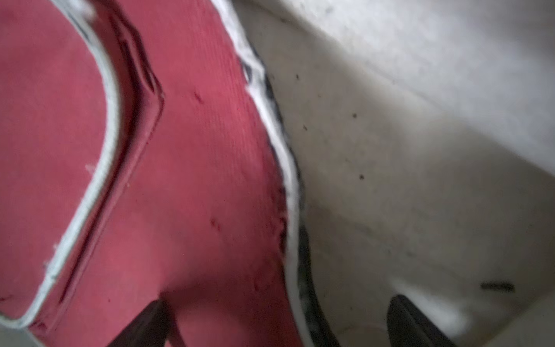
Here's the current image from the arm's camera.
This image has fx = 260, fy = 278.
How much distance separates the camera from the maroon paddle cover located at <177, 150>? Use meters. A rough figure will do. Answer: about 0.09 m
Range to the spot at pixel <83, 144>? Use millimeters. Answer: about 94 mm
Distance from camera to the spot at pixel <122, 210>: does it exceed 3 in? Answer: yep
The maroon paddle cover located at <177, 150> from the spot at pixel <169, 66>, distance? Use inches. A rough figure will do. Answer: about 1 in
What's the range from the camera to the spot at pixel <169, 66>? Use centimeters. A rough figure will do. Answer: about 8 cm
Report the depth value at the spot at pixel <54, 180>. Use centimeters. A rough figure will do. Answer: about 10 cm
